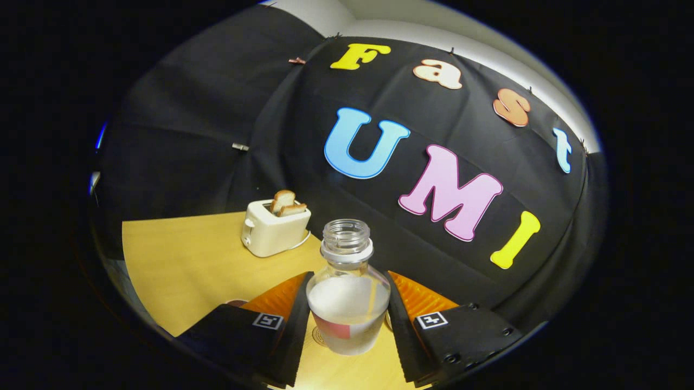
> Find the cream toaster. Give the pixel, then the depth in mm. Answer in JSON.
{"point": [274, 230], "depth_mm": 468}
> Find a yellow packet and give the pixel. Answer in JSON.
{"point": null}
